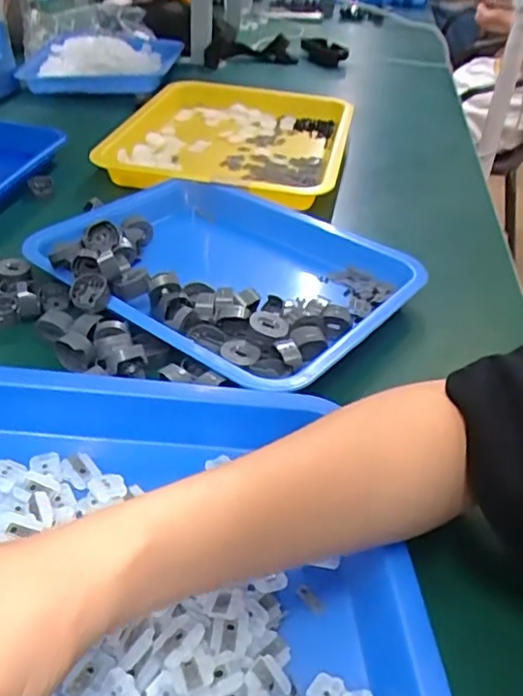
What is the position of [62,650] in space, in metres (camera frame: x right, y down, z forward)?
(-0.057, 0.087, 0.177)

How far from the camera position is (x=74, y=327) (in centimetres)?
43.5

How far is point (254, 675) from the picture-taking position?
0.258m

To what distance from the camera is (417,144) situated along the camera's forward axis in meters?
0.840

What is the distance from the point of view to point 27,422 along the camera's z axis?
34.5 centimetres

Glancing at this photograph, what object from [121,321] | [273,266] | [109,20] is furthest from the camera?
[109,20]

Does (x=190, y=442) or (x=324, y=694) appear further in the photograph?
(x=190, y=442)

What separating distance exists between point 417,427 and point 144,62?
984 mm

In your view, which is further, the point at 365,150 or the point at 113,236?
the point at 365,150

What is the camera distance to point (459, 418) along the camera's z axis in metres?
0.287

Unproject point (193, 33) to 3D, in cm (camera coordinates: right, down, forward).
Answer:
(-12.6, -57.9, 114.0)

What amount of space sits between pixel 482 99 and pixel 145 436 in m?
1.649

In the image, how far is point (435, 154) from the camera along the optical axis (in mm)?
857

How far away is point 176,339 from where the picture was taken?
1.388ft

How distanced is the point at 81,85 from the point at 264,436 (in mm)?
745

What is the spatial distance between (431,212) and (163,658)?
24.11 inches

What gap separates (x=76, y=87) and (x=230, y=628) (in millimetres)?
860

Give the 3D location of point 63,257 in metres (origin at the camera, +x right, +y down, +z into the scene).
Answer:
(-0.150, -0.069, 0.467)

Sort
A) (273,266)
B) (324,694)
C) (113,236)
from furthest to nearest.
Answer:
(273,266), (113,236), (324,694)

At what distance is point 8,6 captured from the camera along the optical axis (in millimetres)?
1086

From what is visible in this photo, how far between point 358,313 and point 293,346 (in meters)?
0.101

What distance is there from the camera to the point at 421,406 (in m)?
0.295

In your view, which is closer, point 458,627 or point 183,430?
point 458,627
